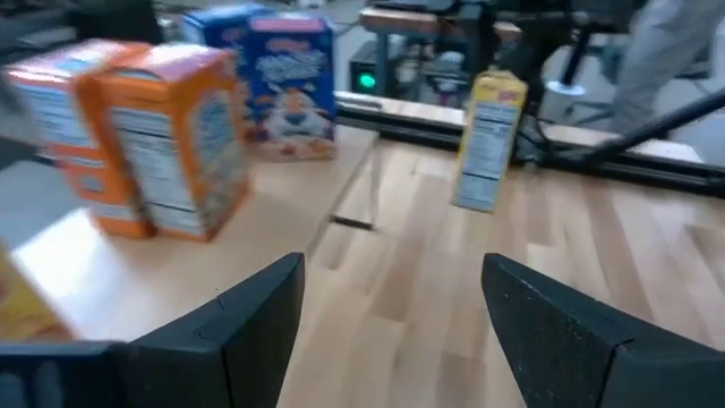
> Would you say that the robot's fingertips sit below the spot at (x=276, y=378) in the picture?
No
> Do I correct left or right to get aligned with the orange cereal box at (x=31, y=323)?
Left
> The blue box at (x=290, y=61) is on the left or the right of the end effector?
Left
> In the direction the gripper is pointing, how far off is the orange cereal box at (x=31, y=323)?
1.7 in
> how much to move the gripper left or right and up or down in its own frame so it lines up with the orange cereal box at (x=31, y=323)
6.5 in left, 2.1 in down
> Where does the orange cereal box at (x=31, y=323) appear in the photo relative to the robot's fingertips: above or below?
Below
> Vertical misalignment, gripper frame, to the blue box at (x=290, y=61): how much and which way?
2.6 in up
